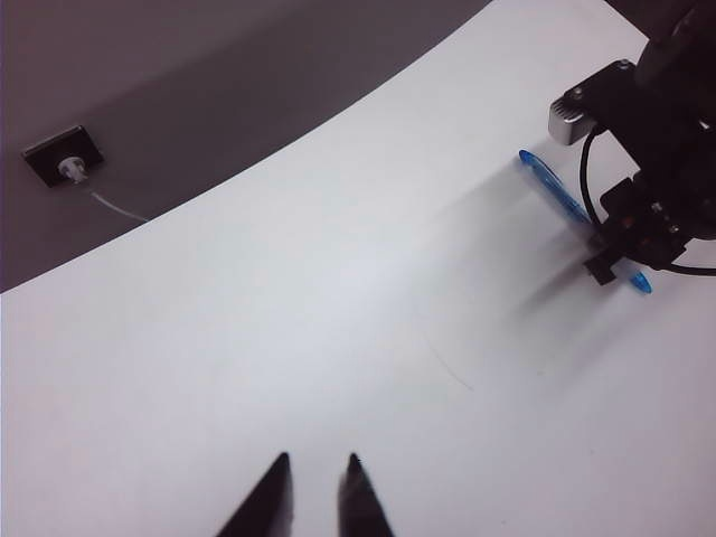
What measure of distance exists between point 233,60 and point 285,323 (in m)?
0.595

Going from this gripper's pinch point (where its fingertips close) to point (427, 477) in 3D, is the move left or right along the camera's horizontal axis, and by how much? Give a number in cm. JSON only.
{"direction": "right", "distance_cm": 4.9}

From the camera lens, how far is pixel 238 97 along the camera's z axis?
87.1 centimetres

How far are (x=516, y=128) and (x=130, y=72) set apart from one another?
0.552 metres

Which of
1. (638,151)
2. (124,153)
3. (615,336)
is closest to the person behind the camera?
(638,151)

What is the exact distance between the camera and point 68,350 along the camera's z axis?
1.129 ft

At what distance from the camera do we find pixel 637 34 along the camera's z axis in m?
0.513

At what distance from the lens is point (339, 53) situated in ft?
3.097

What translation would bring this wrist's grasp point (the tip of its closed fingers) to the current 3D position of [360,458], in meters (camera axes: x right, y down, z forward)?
(0.005, 0.087, 0.242)

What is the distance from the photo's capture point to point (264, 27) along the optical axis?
0.797 metres

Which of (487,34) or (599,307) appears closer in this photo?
(599,307)

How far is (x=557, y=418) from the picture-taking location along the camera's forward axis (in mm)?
359

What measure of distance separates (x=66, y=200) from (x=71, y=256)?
0.144 metres

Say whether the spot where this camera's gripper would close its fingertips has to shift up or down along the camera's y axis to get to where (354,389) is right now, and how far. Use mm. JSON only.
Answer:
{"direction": "down", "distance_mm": 46}

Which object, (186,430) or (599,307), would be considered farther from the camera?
(599,307)

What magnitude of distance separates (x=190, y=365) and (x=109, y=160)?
0.590 meters

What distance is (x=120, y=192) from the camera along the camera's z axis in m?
0.871

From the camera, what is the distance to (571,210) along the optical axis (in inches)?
16.75

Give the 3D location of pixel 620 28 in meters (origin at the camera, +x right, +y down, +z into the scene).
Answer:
(0.255, -0.244, 0.514)

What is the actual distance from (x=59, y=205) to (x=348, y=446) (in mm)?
709

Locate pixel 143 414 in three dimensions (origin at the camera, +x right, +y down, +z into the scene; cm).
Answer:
(-14.6, 9.5, 33.4)

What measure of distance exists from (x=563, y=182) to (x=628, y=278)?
9.5cm

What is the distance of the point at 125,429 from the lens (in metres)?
0.329

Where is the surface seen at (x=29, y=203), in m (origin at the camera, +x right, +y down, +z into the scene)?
(-0.515, -0.102, 0.778)

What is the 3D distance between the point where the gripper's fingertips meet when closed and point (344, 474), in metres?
0.256

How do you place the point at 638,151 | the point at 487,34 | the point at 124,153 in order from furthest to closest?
the point at 124,153 > the point at 487,34 > the point at 638,151

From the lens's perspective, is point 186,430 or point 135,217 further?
point 135,217
